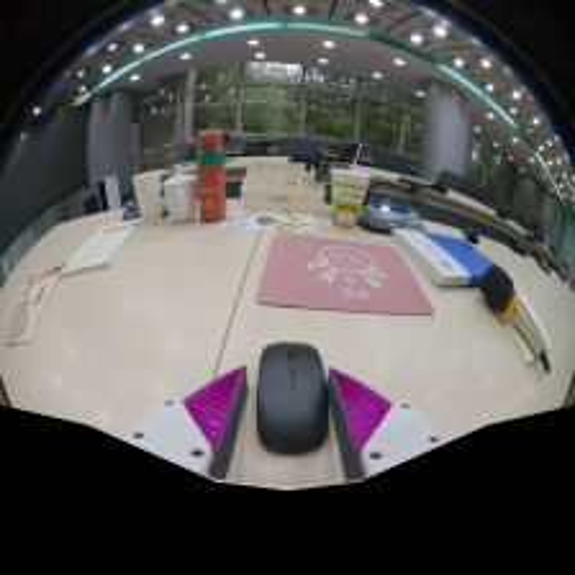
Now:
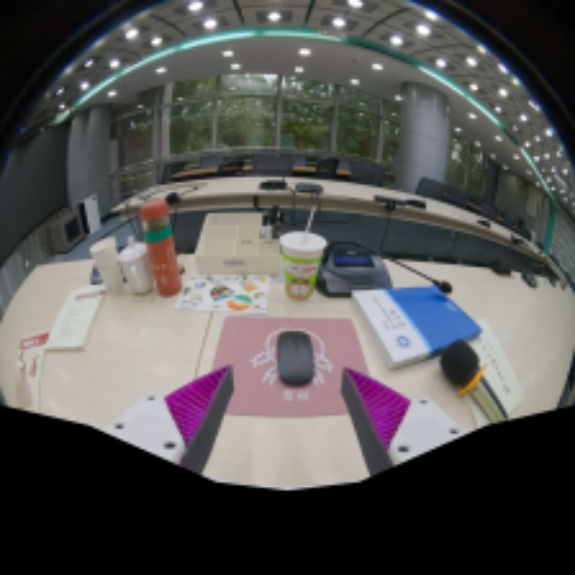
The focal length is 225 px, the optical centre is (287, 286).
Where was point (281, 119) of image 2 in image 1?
[304, 109]
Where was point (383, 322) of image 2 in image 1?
[425, 250]
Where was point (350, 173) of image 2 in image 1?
[373, 162]
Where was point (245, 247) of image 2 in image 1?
[289, 187]
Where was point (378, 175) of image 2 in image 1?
[400, 166]
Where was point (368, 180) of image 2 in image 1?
[391, 169]
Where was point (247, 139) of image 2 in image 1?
[268, 129]
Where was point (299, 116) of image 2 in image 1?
[321, 108]
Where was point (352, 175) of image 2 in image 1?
[376, 164]
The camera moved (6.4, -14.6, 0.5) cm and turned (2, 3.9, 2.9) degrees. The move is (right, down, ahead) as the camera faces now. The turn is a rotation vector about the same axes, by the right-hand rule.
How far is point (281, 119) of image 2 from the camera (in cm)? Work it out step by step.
In image 1: (304, 109)
Lens distortion: too large to triangulate
Depth ≈ 390.2 cm
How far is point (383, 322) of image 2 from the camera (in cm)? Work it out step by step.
In image 1: (425, 250)
Lens distortion: too large to triangulate
Depth ≈ 41.5 cm
